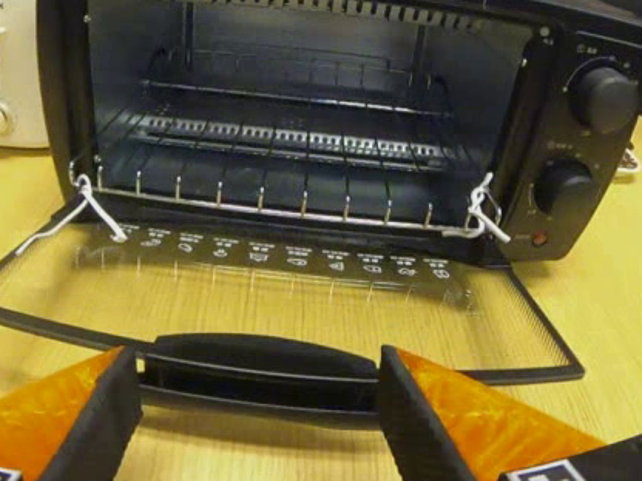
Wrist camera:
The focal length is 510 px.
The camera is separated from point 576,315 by 0.285 metres.
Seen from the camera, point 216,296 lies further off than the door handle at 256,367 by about 0.109 metres.
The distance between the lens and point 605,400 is 0.231 metres.
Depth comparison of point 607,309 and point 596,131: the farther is point 607,309.
